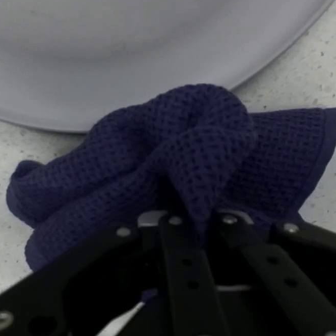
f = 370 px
Depth comparison of the spot at (180, 9) and the bunched purple cloth located at (120, 174): the farther is the spot at (180, 9).
In this photo, of the spot at (315, 194) and the spot at (311, 235), the one closer to the camera is the spot at (311, 235).
Seen from the camera, the spot at (163, 79) lies at a depth of 203 millimeters.
From the camera's viewpoint, the closer of the spot at (296, 328) and the spot at (23, 154) is the spot at (296, 328).
The spot at (213, 179) has a depth from the camera of 135 millimeters.
